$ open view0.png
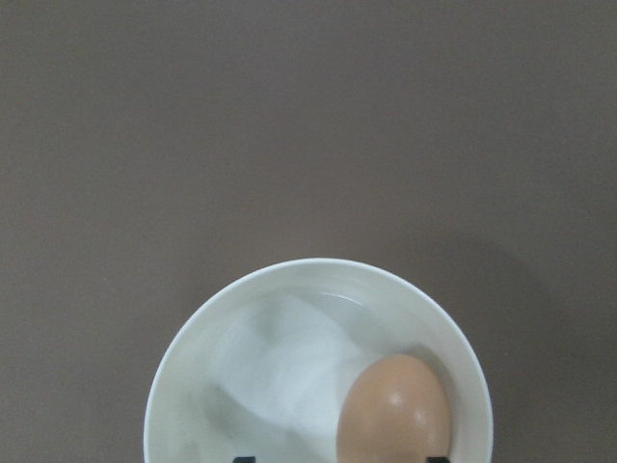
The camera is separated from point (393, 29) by 8 inches.
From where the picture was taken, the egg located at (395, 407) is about 6 inches away.
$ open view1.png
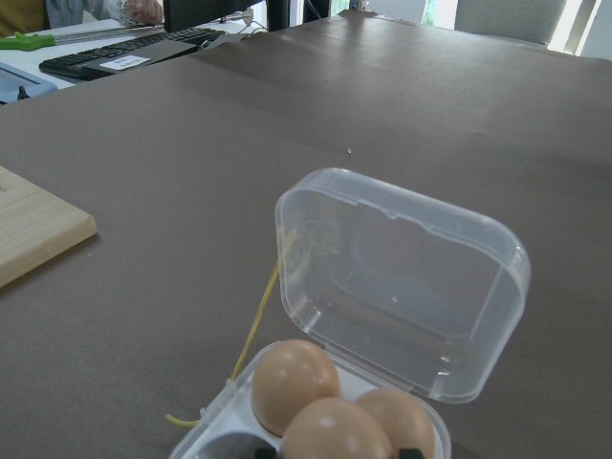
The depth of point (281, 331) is 11 inches.
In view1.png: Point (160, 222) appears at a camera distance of 15 inches.
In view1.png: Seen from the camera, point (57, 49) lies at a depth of 43 inches.
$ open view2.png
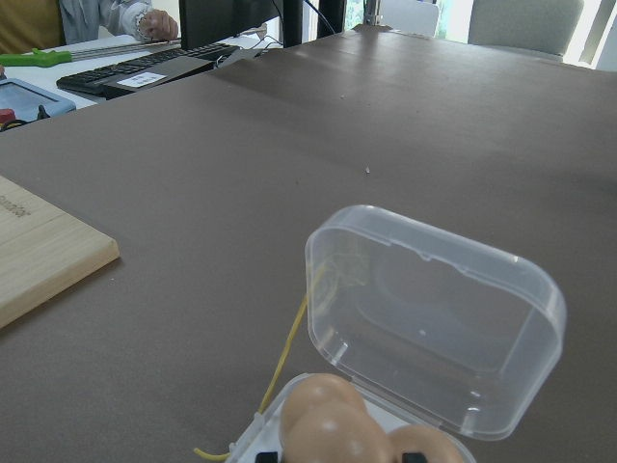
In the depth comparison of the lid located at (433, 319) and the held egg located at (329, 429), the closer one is the held egg.
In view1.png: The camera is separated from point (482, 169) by 19 inches.
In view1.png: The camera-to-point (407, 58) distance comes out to 32 inches.
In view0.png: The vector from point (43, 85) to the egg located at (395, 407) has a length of 8 inches.
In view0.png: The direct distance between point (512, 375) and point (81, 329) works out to 7 inches.
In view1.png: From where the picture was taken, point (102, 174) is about 17 inches away.
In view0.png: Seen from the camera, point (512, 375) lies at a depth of 8 inches.
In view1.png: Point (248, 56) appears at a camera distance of 30 inches.
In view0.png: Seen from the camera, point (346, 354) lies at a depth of 7 inches.
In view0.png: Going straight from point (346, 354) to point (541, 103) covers 6 inches.
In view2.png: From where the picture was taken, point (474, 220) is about 17 inches away.
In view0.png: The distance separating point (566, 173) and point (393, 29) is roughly 4 inches.
